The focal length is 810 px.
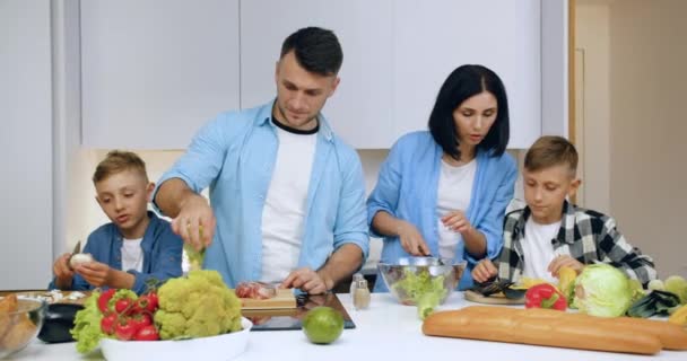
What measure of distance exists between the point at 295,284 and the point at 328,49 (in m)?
0.68

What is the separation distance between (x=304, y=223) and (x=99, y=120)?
1.61m

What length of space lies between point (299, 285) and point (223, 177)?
501 mm

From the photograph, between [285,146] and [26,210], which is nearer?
[285,146]

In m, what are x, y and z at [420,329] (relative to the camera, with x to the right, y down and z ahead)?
(0.17, 0.33, 1.78)

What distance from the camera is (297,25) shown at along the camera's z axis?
376 centimetres

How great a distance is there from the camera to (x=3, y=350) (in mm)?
1471

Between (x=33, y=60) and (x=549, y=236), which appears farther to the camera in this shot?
(x=33, y=60)

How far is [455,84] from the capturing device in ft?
8.48

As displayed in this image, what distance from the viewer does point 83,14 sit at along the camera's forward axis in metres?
3.66

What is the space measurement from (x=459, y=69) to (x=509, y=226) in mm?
529

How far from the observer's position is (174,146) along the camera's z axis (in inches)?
148

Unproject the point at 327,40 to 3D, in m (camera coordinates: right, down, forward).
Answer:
(-0.05, -0.41, 2.35)

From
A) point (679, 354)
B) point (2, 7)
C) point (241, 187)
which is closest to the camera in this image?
point (679, 354)

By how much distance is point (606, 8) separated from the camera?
6930mm

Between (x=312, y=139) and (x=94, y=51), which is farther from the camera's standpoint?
(x=94, y=51)

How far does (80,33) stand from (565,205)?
7.57 feet

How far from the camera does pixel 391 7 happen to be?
12.5 feet

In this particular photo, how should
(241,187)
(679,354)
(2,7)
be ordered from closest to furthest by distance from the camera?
(679,354), (241,187), (2,7)

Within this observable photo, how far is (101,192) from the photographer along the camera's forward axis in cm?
255

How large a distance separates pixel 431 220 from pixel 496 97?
447 millimetres

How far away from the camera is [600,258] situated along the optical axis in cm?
241

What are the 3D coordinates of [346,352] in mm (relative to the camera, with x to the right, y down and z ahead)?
(5, 331, 1560)
